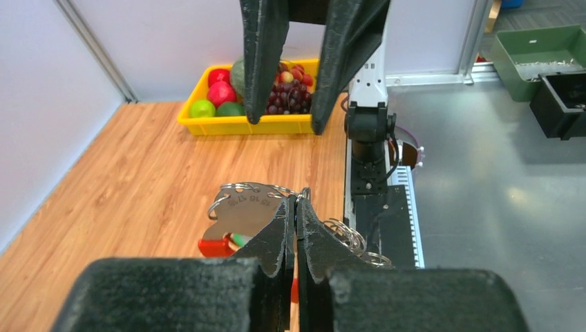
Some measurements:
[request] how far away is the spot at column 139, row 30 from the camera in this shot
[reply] 82.2 centimeters
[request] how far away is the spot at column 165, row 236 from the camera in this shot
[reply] 58.8 centimeters
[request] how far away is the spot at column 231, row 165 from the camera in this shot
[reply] 69.0 centimeters
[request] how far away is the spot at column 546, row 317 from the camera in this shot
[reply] 40.5 centimeters
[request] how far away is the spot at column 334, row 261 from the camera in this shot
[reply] 7.7 centimeters
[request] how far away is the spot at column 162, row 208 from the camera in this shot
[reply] 63.7 centimeters
